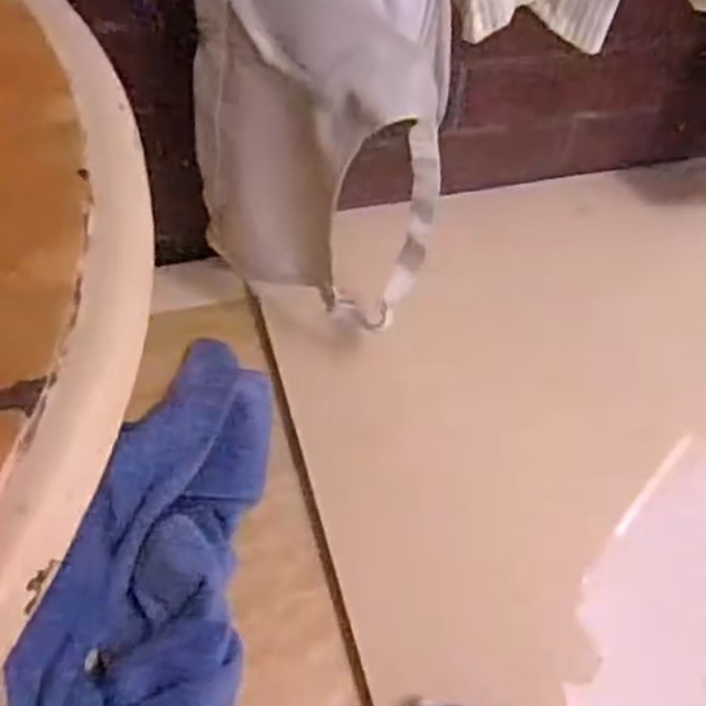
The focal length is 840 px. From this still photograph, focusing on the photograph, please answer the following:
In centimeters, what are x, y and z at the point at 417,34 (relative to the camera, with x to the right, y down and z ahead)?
(3.9, -18.1, 49.7)

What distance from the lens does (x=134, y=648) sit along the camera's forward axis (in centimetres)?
52.4

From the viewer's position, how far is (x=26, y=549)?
0.858 ft

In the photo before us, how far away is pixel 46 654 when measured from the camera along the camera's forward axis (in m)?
0.503

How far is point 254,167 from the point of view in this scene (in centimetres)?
58.5

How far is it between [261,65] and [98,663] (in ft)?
1.223

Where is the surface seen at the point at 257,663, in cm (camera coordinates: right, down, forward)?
(-6.3, 20.8, 55.3)

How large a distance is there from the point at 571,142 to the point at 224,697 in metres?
0.570

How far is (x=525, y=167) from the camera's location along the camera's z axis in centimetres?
80.9

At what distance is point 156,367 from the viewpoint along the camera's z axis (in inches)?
29.02

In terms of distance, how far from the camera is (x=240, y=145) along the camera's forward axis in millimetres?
577

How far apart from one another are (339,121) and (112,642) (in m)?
0.346

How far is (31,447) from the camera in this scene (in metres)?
0.278

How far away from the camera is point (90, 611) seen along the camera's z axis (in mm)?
528

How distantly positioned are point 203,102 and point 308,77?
0.297 ft

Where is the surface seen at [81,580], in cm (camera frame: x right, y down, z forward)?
(-16.9, 14.4, 53.5)
